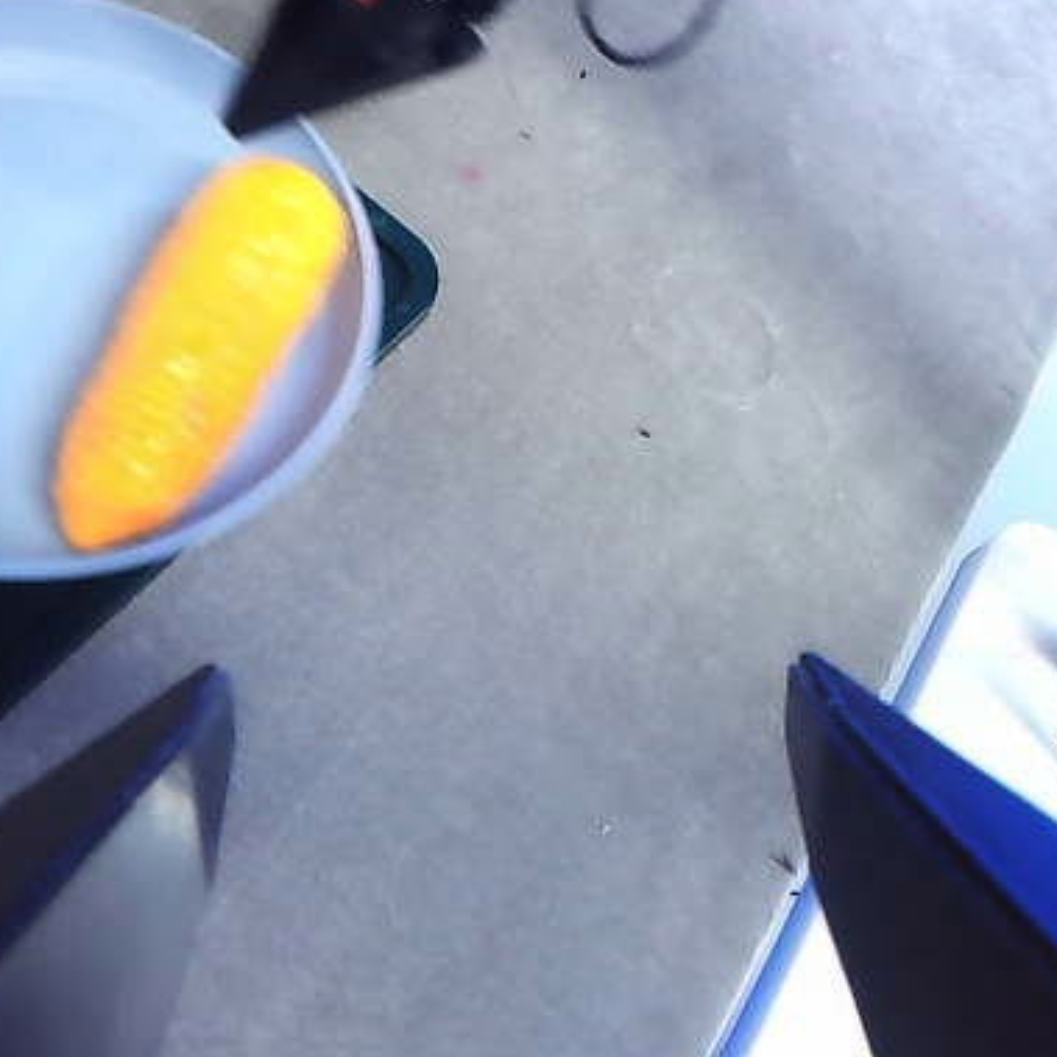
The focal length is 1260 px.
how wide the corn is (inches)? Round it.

2 inches

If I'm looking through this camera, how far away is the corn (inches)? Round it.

16 inches

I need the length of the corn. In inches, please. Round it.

6 inches

